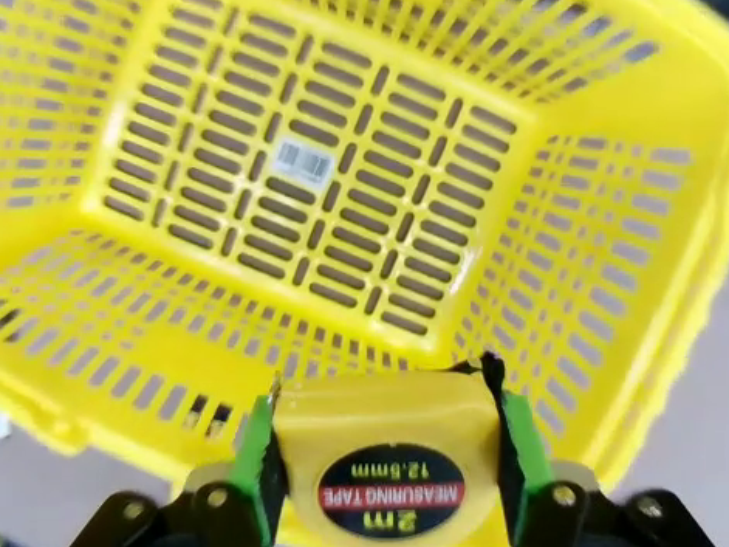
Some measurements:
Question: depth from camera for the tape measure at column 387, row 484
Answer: I'd say 13.0 cm.

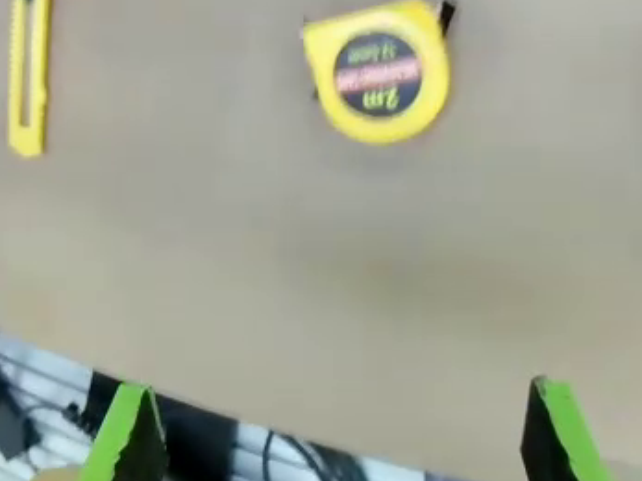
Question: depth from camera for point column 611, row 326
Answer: I'd say 26.4 cm.

